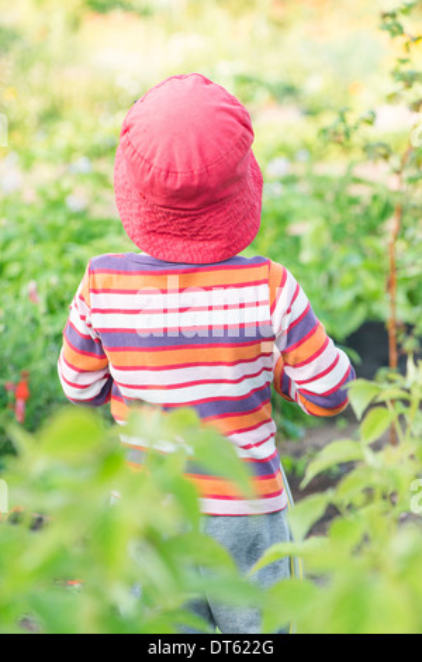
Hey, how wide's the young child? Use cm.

33 centimeters

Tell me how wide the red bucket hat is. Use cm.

24 centimeters

